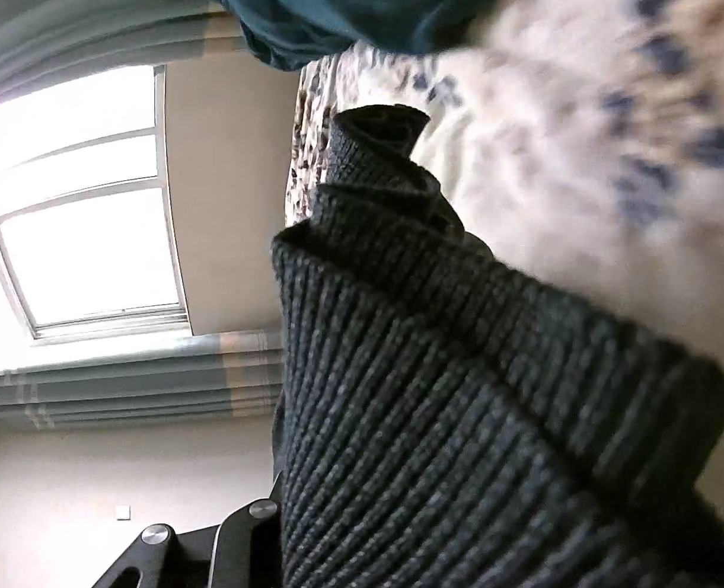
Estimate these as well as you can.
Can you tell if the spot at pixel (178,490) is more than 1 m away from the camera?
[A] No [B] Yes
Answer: [B] Yes
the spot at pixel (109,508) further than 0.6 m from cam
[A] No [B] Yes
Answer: [B] Yes
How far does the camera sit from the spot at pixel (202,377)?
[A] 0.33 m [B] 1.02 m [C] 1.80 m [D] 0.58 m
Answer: [C] 1.80 m
